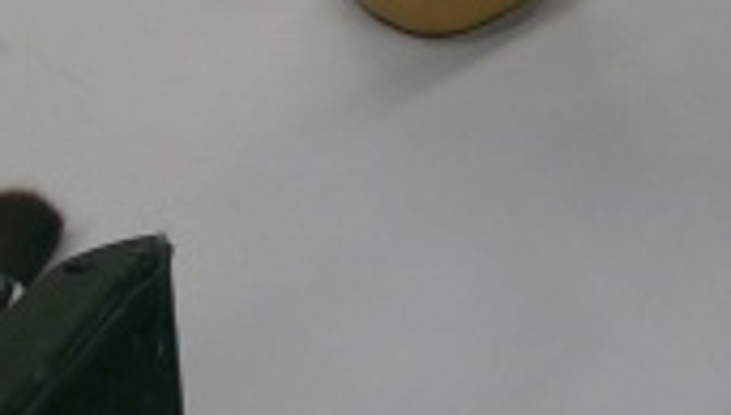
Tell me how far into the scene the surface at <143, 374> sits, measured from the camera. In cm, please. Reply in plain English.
Close to 9.0 cm.
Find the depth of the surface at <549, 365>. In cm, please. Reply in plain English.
Depth: 23.2 cm.
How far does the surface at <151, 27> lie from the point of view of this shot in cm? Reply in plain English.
Approximately 34.7 cm.
